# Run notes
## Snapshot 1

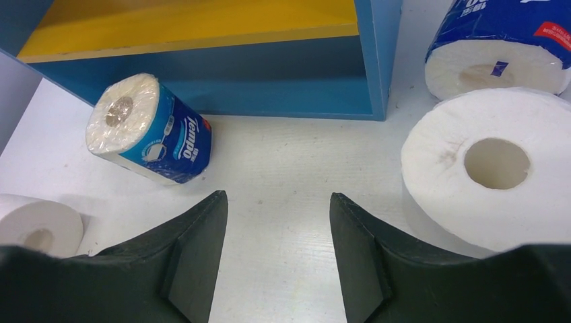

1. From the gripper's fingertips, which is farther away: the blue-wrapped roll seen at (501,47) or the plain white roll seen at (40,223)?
plain white roll
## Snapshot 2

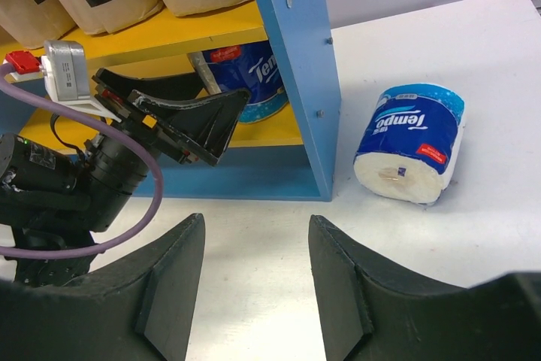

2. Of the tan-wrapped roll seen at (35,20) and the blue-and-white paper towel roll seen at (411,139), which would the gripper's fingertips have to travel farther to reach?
tan-wrapped roll
